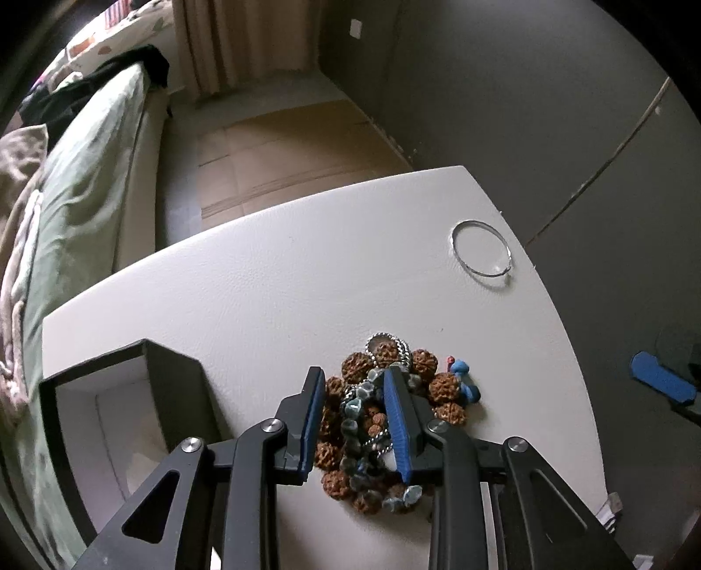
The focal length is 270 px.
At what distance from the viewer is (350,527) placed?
4.42 inches

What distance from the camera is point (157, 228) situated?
634mm

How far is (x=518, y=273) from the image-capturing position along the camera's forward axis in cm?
17.3

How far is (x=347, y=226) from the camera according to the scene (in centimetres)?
17.4

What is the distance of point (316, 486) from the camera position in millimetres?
121

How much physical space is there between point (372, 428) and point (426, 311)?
3.07 inches

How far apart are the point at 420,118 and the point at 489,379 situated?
77.9 centimetres

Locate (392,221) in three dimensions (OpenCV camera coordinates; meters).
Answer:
(0.028, -0.057, 0.178)

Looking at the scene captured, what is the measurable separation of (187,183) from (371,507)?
954 millimetres

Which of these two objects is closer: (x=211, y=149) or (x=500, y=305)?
(x=500, y=305)

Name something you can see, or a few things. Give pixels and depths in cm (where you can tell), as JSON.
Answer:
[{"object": "white table", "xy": [271, 298], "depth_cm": 15.3}, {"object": "floor", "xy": [285, 144], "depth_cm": 78.7}, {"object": "grey wall", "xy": [547, 109]}, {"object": "thin silver bangle", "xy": [481, 253]}, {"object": "open black box", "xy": [132, 412], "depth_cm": 11.5}]

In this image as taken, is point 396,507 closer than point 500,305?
Yes

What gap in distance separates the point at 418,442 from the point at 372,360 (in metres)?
0.065

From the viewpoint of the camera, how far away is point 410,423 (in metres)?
0.079

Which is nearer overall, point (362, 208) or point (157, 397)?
point (157, 397)

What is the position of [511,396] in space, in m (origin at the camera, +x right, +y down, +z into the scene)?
(0.102, 0.058, 0.144)

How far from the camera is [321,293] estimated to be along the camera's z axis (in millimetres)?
157

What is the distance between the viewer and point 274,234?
16.8 centimetres
